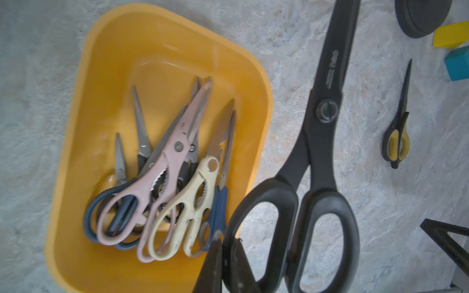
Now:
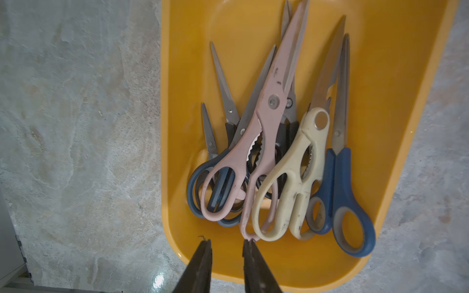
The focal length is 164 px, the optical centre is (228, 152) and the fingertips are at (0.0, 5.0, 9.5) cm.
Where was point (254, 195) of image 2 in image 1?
[153, 221]
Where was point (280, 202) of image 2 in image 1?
[176, 226]
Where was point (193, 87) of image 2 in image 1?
[108, 120]
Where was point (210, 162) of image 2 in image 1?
[116, 189]
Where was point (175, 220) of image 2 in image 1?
[63, 245]
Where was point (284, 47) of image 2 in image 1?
[191, 109]
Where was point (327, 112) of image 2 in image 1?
[217, 160]
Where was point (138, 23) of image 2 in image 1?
[56, 45]
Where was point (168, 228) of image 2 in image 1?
[51, 254]
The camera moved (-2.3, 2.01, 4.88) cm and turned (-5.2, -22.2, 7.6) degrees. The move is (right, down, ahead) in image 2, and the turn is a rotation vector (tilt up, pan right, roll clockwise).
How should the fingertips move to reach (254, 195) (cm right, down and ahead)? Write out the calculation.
Match in image 1: (153, 221)
Lens distortion: small
With the camera's turn undone = (153, 221) rotated by (5.2, 22.2, -7.6) degrees = (230, 204)
Disparity in x = 230 - 254 = -24 px
Pixels from centre = 230 - 228 = 2 px
Depth = (focal length * move right - pixels from centre * move ahead) / disparity = (164 * (-2.3) - 2 * 4.88) / (-24) = (-377.2 - 9.76) / (-24) = -386.96 / (-24) = 16.1 cm
Right of the camera ~ 2.5 cm
Down from the camera ~ 4.0 cm
Offset = (right, down, depth) - fingertips = (2.5, 4.0, 16.1) - (0.0, 5.0, 9.5) = (2.5, -1.0, 6.6) cm
Between the fingers? no
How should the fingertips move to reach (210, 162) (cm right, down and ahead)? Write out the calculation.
Match in image 1: (116, 189)
Lens distortion: small, but non-square pixels can throw off triangulation
Estimated depth ~ 15.8 cm
Right of the camera = (x - centre x) * depth / focal length = (210 - 228) * 15.8 / 164 = -1.7 cm
Down from the camera = (y - centre y) * depth / focal length = (162 - 152) * 15.8 / 164 = 1.0 cm
Offset = (right, down, depth) - fingertips = (-1.7, 1.0, 15.8) - (0.0, 5.0, 9.5) = (-1.7, -4.0, 6.3) cm
Between the fingers? no
